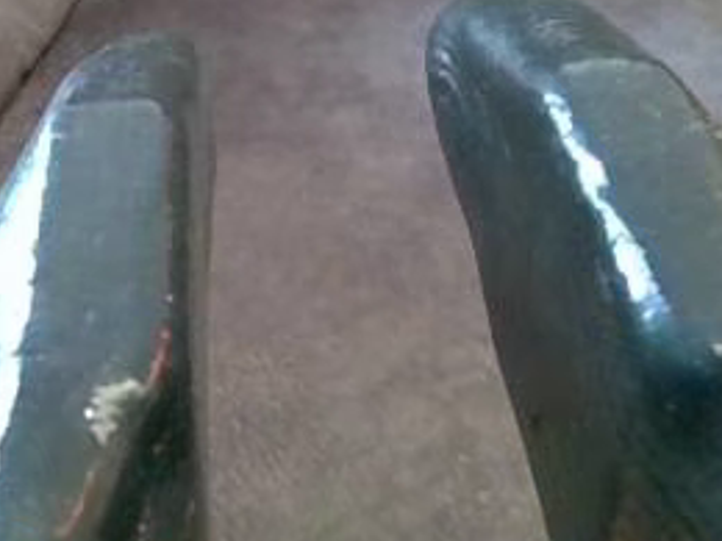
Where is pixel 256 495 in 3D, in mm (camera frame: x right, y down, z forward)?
(-35, 73, 380)

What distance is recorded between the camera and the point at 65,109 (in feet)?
0.24

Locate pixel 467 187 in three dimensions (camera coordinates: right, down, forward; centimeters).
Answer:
(0.9, -0.7, 9.8)

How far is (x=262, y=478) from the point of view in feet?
1.25

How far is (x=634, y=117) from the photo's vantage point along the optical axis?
72 mm

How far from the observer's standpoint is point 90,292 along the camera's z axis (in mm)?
60

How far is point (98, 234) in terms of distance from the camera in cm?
6.3

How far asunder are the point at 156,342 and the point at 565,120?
30mm

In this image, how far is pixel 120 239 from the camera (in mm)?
62

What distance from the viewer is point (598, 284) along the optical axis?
0.07 metres

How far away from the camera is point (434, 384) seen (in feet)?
1.33

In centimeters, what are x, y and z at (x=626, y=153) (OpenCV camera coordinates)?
(1.6, -0.7, 6.9)

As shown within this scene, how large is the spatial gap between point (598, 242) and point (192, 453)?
26mm

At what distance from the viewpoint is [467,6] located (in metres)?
0.10
